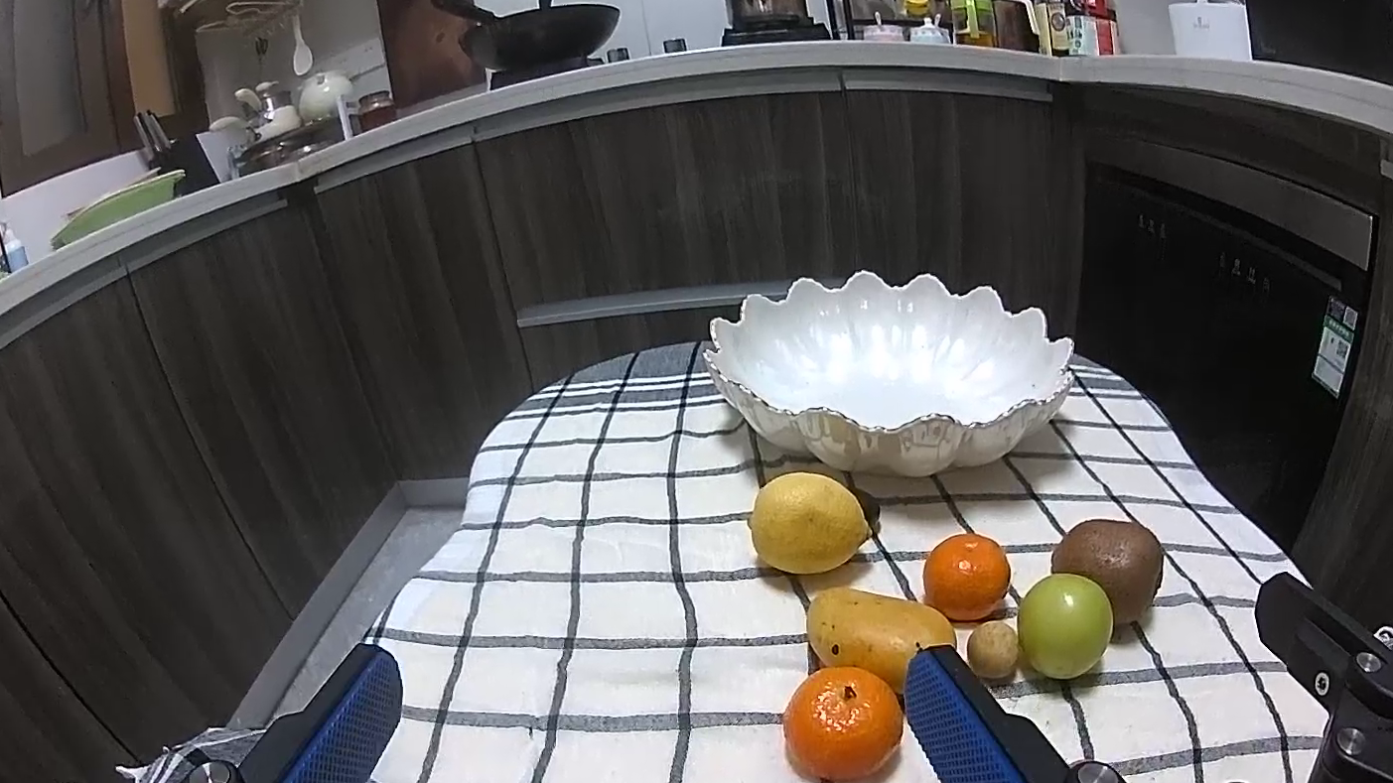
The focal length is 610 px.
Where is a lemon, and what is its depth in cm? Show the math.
Pixel: (806, 524)
Edge pixels: (750, 536), (861, 508)
Size in pixels = √((861 − 750)² + (536 − 508)²) = 114 px
True size ≈ 6.1 cm
Distance from the camera = focal length × true size ÷ size in pixels = 610 × 6.1 ÷ 114 = 32.6 cm
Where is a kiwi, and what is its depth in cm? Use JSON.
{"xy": [1120, 556], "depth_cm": 23.1}
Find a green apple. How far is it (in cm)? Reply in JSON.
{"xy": [1065, 614], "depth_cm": 21.9}
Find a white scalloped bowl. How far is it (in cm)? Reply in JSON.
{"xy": [872, 377], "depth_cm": 50.7}
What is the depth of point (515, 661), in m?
0.30
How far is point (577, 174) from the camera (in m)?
0.89
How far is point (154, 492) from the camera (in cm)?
65.2
